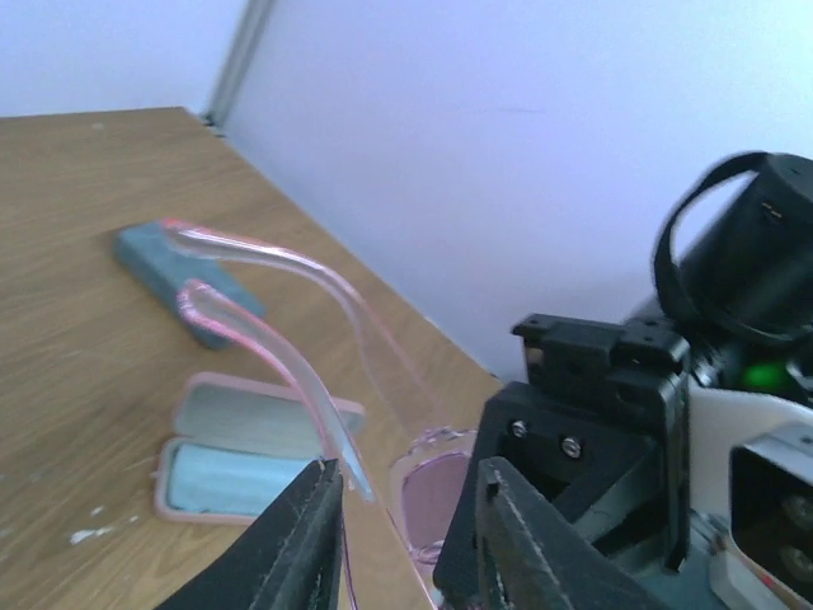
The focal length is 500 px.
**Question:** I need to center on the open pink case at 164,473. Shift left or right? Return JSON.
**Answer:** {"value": "left"}

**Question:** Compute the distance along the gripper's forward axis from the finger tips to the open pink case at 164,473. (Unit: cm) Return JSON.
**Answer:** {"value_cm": 23.7}

